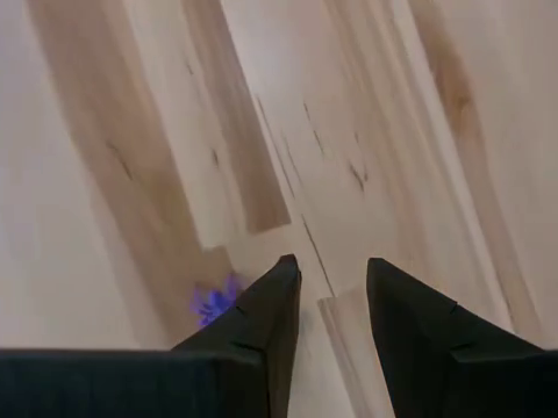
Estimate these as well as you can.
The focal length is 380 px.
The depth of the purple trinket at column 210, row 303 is 18.1 cm.
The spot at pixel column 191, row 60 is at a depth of 18.4 cm.
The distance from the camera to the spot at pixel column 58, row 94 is 18.6 cm.
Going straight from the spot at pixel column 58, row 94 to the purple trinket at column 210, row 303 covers 12.4 cm.
